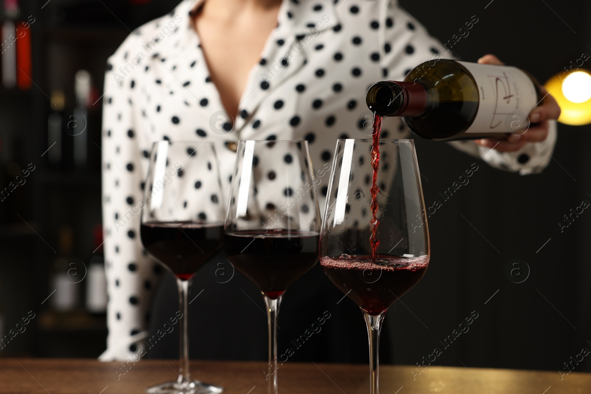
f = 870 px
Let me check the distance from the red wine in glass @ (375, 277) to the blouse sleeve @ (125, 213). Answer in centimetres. 60.5 centimetres.
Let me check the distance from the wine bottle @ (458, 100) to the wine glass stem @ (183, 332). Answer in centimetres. 41.4 centimetres.
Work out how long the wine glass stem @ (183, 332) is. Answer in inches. 4.3 inches.
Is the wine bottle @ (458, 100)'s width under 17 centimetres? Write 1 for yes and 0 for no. 1
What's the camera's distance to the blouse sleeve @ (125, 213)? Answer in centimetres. 129.8 centimetres.
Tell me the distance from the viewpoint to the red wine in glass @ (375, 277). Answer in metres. 0.790 metres.
